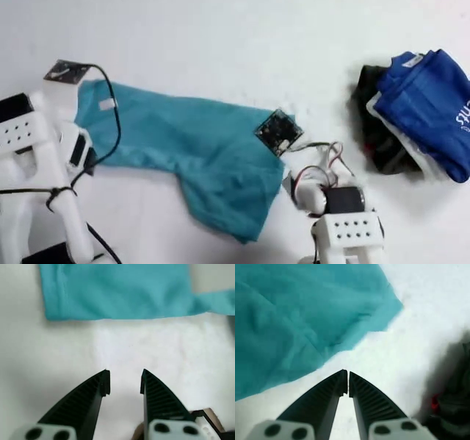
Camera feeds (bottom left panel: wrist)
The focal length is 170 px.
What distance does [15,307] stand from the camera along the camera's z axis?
173 mm

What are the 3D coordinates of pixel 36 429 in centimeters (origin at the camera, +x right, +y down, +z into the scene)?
(-3.6, 3.5, 7.4)

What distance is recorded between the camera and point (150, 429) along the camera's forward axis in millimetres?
73

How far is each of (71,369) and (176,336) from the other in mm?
128

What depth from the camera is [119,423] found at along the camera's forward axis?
9.25 inches

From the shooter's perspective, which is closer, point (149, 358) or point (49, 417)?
point (49, 417)

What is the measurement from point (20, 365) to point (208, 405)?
0.801 ft

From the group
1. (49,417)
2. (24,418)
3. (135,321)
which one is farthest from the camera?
(24,418)

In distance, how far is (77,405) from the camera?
93 millimetres

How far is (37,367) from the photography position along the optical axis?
201mm

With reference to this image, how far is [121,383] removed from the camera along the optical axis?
20.9cm

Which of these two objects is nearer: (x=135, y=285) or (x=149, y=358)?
(x=135, y=285)

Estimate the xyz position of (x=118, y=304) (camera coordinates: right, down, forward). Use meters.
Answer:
(0.001, -0.043, 0.151)

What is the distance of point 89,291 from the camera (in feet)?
0.494

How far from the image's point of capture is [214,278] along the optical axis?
159mm

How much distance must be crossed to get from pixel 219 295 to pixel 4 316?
21.8cm

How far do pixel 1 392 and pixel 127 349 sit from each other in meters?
0.175

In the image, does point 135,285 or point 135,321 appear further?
point 135,321

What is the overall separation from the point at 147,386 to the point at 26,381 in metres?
0.167

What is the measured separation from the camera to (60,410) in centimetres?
8.9

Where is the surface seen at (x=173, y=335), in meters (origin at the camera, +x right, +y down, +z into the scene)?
(0.061, -0.018, 0.183)

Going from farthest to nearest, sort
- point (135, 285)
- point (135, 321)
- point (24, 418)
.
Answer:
point (24, 418)
point (135, 321)
point (135, 285)

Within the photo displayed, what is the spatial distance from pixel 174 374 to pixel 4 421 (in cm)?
24.6
